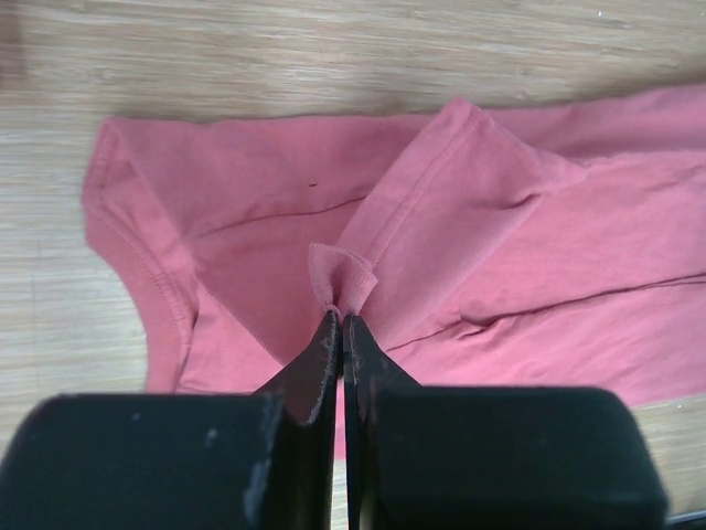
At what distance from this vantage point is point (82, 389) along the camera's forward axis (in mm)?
300

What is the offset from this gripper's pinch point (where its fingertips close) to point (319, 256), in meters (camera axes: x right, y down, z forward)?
(-0.010, -0.022, 0.020)

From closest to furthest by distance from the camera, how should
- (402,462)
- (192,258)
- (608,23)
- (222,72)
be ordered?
(402,462) → (222,72) → (192,258) → (608,23)

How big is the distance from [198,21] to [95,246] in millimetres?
150

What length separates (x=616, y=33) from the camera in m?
0.303

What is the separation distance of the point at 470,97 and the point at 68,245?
27.8 centimetres

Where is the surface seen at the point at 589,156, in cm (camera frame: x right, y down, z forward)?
(17.3, -8.1, 31.5)

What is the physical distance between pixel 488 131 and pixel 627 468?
0.268 m

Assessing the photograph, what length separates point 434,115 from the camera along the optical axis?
292 mm

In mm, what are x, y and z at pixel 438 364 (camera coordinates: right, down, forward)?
(68, 79, 349)

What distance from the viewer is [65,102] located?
24.3 centimetres

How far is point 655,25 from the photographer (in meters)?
0.308

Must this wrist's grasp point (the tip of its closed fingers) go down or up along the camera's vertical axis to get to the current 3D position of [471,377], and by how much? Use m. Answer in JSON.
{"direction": "down", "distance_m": 0.073}

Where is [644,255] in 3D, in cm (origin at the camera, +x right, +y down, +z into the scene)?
(24.7, -1.0, 36.5)

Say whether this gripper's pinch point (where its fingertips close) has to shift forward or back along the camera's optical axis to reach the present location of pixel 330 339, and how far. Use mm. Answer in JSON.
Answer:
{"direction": "back", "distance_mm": 35}

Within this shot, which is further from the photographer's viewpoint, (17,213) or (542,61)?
(542,61)

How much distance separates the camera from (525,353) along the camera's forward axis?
0.368 metres

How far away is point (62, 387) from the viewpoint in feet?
0.971

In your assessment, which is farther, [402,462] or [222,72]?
[222,72]

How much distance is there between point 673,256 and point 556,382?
149mm

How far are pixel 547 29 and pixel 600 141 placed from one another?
0.089 meters

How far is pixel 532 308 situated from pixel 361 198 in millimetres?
174

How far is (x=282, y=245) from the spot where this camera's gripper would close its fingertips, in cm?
15.0

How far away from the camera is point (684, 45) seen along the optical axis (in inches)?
12.55

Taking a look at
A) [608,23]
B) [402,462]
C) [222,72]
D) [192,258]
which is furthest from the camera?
[608,23]

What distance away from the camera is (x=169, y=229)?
0.909 ft

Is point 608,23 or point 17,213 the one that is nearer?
point 17,213
